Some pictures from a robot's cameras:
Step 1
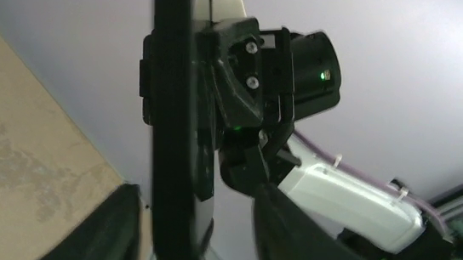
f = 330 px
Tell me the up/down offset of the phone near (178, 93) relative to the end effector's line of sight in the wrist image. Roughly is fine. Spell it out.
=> up: thirty-one millimetres
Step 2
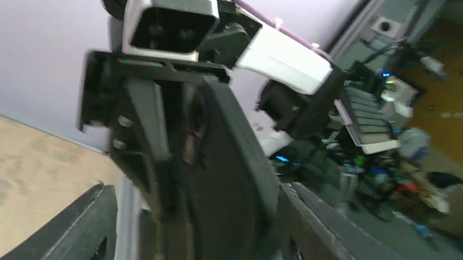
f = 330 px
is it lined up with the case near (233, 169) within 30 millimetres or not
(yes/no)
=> yes
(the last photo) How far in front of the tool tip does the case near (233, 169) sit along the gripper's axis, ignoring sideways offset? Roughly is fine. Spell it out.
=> nineteen millimetres
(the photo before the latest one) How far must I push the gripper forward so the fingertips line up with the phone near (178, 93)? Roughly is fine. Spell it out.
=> eight millimetres
